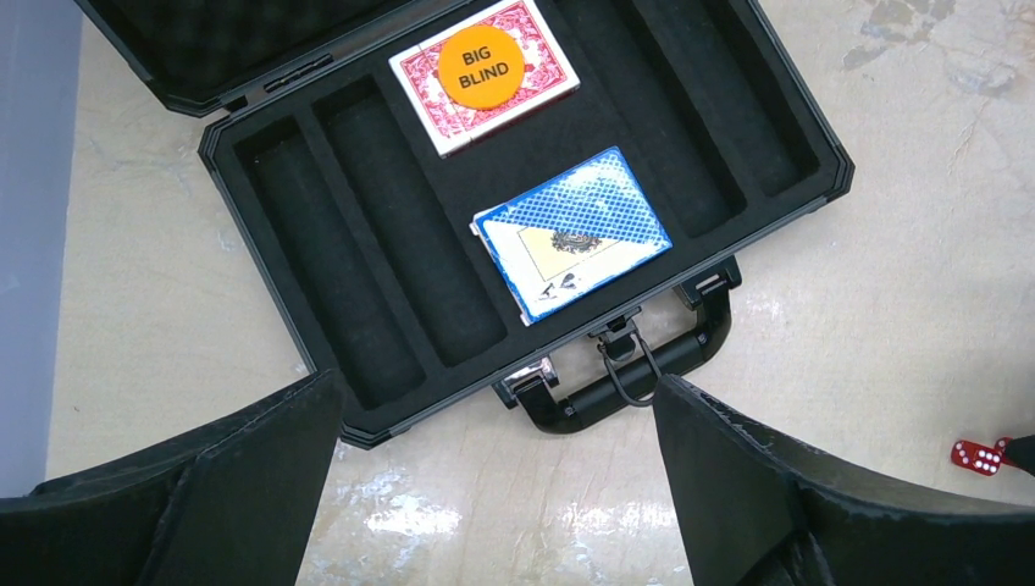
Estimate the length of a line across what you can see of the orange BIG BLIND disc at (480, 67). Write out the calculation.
Physical span: about 4.8 cm
Edges: (438, 67), (524, 67)
Span in pixels = 524 - 438 = 86 px
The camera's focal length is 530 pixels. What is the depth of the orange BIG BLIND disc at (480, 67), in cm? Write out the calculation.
Distance from the camera = focal length * physical span / span in pixels = 530 * 4.8 / 86 = 29.6 cm
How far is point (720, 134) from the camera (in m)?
0.306
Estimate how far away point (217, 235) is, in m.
0.354
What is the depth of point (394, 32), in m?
0.305
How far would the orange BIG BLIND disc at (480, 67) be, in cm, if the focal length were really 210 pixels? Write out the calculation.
Distance from the camera = focal length * physical span / span in pixels = 210 * 4.8 / 86 = 11.7 cm
